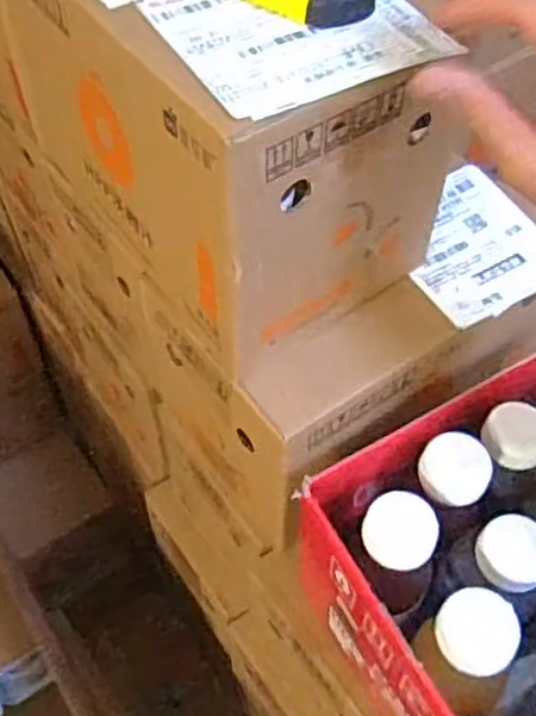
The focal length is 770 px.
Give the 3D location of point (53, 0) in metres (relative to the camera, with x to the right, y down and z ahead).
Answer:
(-0.123, -0.205, 0.428)

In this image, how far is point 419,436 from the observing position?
1.584 feet

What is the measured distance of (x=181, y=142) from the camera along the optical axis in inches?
14.64

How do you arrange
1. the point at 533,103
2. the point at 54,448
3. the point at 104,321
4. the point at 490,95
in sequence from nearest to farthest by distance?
the point at 490,95
the point at 533,103
the point at 104,321
the point at 54,448

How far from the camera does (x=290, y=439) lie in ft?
1.55

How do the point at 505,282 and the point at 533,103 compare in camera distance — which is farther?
the point at 505,282

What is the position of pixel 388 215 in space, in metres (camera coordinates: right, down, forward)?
(0.072, -0.085, 0.460)

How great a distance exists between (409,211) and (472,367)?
15.9cm

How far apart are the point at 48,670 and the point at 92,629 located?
22.4 centimetres

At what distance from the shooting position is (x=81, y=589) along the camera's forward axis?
1.26 metres

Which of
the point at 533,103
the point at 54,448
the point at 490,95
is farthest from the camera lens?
the point at 54,448

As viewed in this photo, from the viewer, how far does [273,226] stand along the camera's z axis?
39.4cm

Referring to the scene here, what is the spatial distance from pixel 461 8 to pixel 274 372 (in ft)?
0.80

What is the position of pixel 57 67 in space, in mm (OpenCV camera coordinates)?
(-134, -186, 480)

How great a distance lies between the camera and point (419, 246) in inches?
20.47

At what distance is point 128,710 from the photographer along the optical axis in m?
1.28

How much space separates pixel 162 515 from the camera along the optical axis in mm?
838

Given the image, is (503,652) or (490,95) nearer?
(490,95)

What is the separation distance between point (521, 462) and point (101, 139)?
0.33m

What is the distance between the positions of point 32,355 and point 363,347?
74.0 centimetres

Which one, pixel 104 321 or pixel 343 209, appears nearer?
pixel 343 209

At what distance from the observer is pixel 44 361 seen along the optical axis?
114.2 cm

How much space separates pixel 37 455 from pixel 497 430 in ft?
2.85
